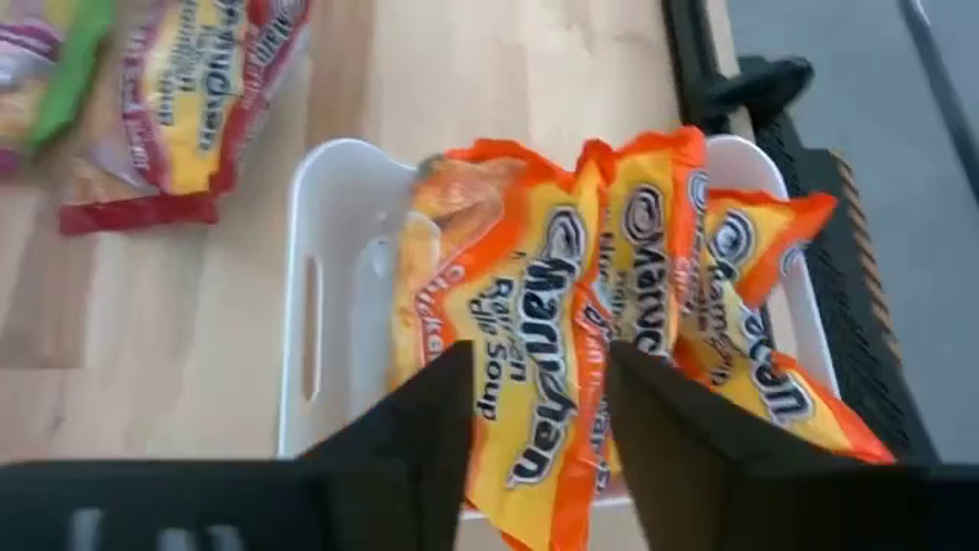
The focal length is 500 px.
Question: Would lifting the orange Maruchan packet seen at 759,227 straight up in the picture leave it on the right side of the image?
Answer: yes

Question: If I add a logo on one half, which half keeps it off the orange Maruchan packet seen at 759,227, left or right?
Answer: left

